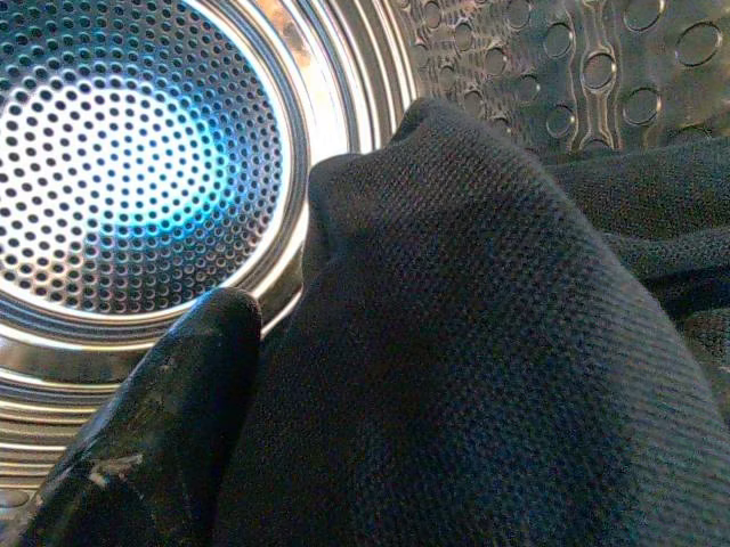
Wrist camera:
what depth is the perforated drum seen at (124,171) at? about 437 mm
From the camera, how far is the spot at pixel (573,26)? about 268 mm
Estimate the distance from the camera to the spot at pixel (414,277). about 60 mm
